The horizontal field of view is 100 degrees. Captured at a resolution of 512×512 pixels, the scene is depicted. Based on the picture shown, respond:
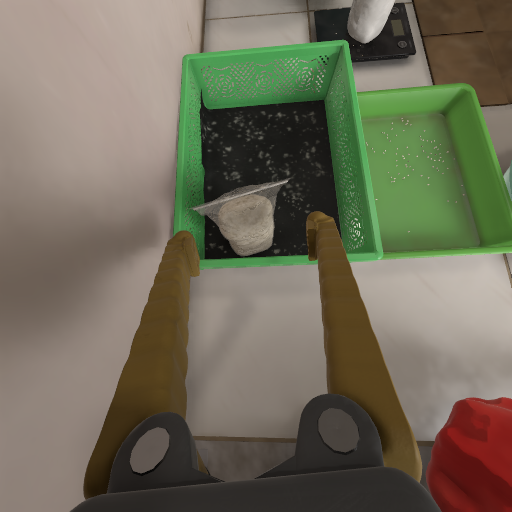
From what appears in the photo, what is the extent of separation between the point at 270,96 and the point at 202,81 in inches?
5.48

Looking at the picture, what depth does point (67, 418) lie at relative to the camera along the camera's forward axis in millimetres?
155

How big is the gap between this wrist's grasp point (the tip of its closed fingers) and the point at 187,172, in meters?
0.20

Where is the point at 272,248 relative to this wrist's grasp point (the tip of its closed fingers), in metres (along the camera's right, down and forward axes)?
(0.035, 0.004, 0.163)

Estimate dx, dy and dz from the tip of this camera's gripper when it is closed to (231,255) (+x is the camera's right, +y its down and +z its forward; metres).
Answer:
(-0.040, 0.017, 0.164)

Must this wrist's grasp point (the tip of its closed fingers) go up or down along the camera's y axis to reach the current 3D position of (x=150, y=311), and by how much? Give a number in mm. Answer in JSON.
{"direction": "down", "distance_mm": 47}

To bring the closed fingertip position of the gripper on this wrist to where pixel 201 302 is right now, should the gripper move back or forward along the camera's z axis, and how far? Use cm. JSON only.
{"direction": "forward", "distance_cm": 15.3}

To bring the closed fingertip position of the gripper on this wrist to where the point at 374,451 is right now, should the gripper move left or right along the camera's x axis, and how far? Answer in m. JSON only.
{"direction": "right", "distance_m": 0.031}

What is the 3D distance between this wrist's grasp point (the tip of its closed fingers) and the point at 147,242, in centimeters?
13.1

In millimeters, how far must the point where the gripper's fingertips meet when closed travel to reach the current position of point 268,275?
168

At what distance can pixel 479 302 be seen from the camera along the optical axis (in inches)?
14.15

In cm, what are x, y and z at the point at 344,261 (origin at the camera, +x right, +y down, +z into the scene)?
(5.4, 0.3, 13.1)

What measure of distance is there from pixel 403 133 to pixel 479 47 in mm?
278

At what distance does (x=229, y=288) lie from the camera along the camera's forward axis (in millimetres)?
389

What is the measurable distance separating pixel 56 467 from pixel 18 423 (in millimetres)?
51

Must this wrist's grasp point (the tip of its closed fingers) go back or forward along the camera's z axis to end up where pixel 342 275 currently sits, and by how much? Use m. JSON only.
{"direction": "back", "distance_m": 0.114}

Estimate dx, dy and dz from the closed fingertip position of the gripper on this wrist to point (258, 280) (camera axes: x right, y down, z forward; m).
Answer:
(0.010, 0.062, 0.156)

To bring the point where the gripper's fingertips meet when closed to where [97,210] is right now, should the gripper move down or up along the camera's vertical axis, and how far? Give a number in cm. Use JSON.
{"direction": "up", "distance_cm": 2.2}

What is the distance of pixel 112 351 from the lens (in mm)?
200

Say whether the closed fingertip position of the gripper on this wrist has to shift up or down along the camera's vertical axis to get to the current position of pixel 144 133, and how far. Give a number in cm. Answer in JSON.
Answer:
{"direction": "up", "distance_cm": 13.1}
